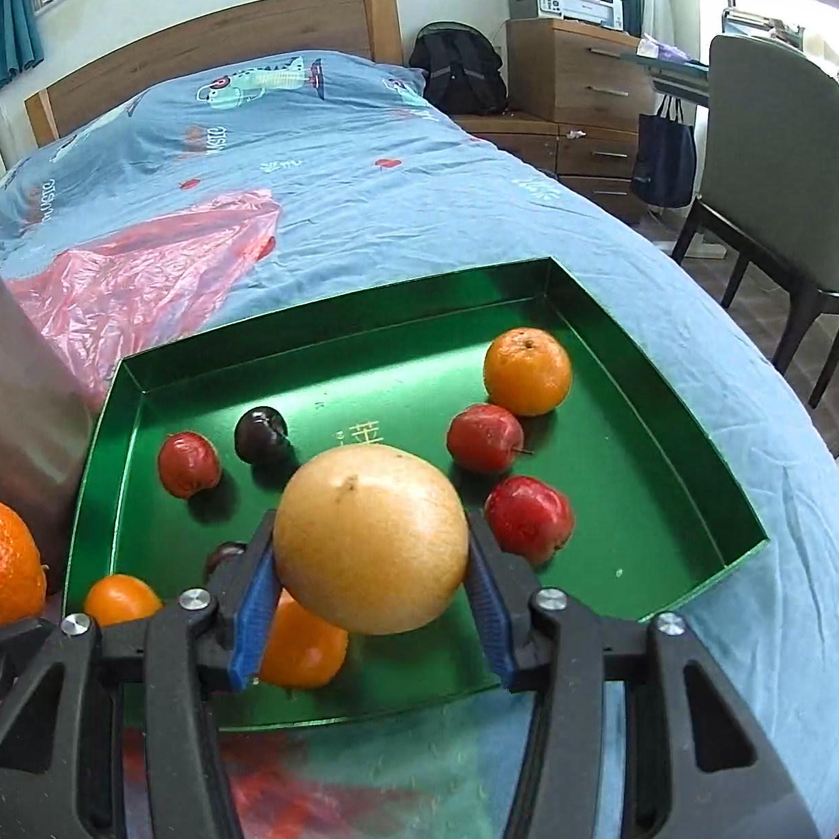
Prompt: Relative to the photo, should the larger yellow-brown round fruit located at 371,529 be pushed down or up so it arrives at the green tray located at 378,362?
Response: up

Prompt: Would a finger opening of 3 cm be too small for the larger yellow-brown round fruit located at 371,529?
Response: yes

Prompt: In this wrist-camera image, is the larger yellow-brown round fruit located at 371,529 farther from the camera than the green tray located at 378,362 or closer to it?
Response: closer

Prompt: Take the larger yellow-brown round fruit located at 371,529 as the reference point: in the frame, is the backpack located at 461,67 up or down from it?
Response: up

